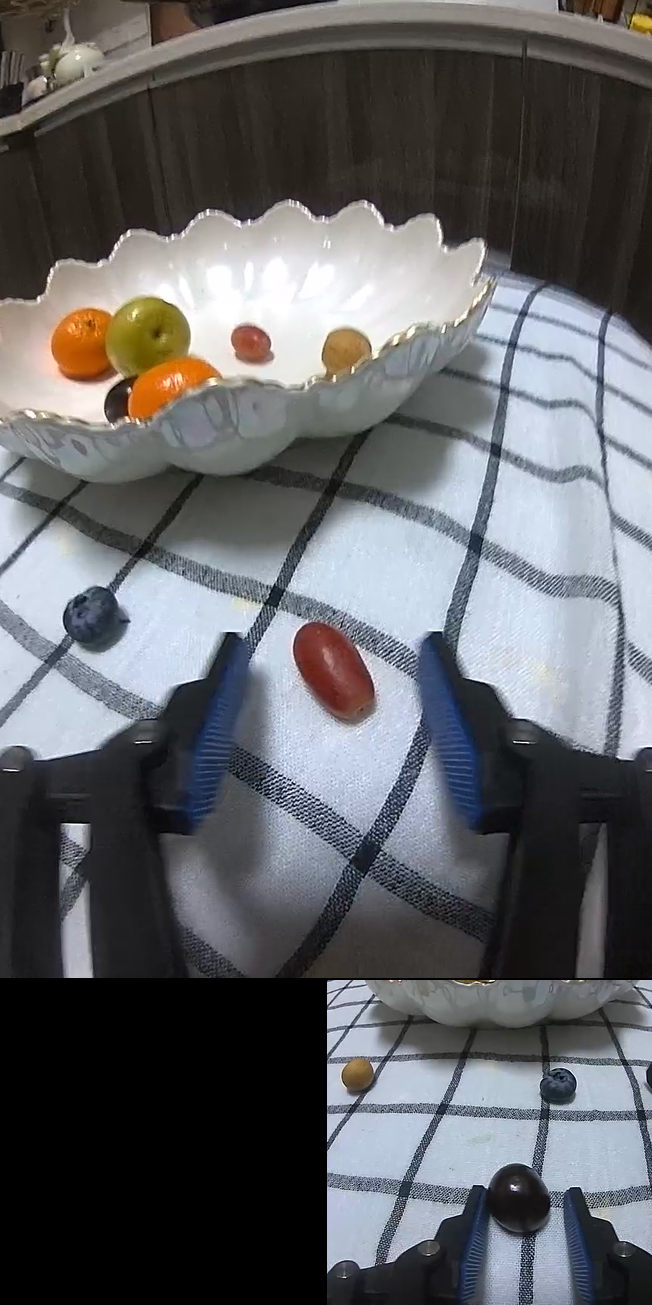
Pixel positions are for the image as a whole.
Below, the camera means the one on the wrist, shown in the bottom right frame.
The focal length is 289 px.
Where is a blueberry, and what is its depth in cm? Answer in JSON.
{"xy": [557, 1084], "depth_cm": 16.6}
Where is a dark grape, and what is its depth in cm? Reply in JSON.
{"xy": [518, 1204], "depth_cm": 10.7}
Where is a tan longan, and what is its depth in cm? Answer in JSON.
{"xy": [357, 1074], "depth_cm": 16.4}
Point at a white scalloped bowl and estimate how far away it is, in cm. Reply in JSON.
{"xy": [500, 999], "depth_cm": 16.2}
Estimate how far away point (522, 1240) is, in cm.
11.6
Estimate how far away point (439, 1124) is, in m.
0.158
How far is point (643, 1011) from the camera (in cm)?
25.6
